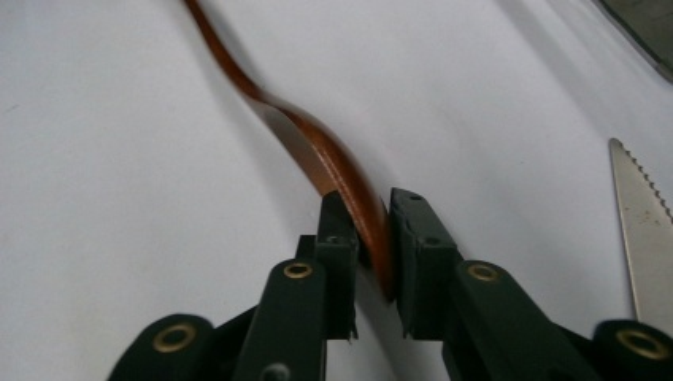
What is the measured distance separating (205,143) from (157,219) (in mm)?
32

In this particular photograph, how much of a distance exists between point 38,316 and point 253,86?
0.106m

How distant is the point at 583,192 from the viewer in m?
0.107

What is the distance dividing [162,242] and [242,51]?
8.0 cm

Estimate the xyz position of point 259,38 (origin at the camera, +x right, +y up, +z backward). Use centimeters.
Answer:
(-3.1, 6.2, -14.1)

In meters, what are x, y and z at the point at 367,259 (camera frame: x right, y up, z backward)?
(0.007, -0.016, -0.081)

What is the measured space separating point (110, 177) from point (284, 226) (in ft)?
0.231

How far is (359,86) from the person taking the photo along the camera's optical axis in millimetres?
129

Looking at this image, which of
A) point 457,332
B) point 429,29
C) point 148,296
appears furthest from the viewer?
point 429,29

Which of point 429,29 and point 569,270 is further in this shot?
point 429,29

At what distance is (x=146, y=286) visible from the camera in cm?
11.2

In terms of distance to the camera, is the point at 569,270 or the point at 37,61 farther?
the point at 37,61

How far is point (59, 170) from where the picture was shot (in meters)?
0.131

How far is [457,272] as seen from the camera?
0.064 meters

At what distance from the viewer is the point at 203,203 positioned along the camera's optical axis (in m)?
0.119

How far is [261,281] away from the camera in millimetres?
109

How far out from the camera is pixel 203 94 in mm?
135

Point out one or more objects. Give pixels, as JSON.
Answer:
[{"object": "brown wooden spoon", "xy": [318, 154]}]
